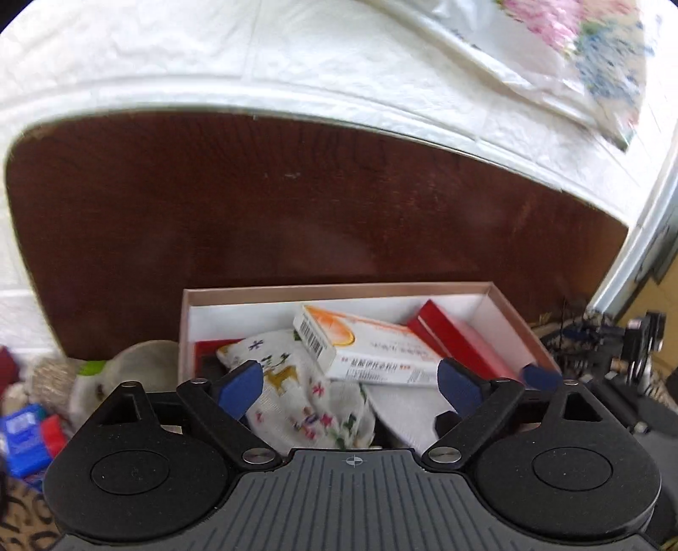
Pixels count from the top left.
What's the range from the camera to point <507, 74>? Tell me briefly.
Approximately 19 cm.
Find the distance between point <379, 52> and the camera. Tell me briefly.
About 17 cm from the camera.
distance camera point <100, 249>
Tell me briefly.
I'd say 16 cm.
